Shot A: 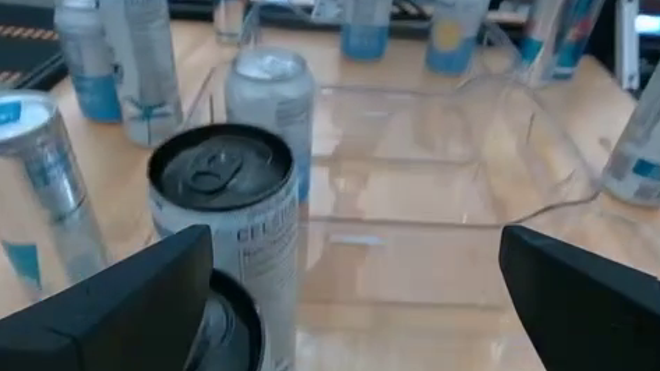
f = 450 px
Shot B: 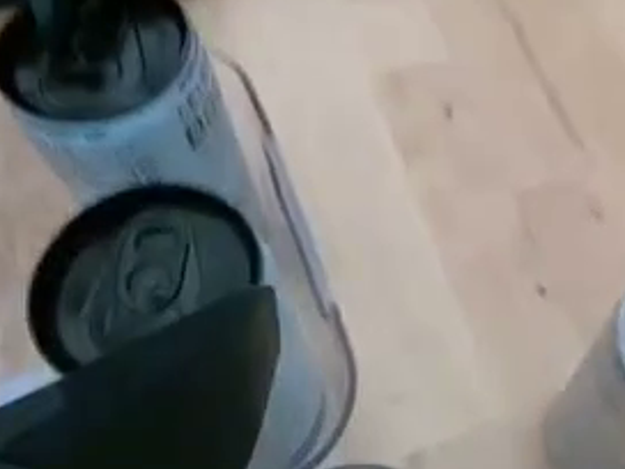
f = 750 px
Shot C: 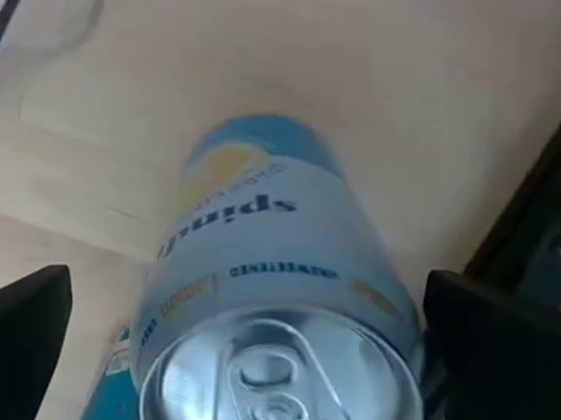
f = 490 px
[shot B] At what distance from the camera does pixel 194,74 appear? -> Depth: 8.9 inches.
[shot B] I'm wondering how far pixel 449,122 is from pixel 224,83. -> My estimate is 4.8 inches.
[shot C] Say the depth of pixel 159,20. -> Around 7.0 inches.
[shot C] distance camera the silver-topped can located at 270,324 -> The silver-topped can located at 270,324 sits about 3.7 inches away.
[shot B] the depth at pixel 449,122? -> Close to 15.1 inches.
